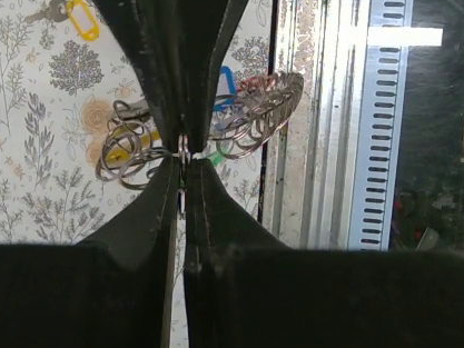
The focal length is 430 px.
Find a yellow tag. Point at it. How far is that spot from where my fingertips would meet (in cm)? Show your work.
Where the fingertips would meet: pixel (180, 164), depth ~ 14.9 cm
Yellow tag: pixel (91, 32), depth ~ 46.9 cm
Forward = object depth - fingertip depth = 46.9 - 14.9 = 32.0 cm
Right of the fingertips ~ -10.5 cm
Down from the fingertips ~ -10.3 cm
Distance = sqrt(forward**2 + right**2 + down**2) = sqrt(32.0**2 + (-10.5)**2 + (-10.3)**2) = 35.2 cm
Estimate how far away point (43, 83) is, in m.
0.483
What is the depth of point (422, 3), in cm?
41.6
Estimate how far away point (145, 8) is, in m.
0.105
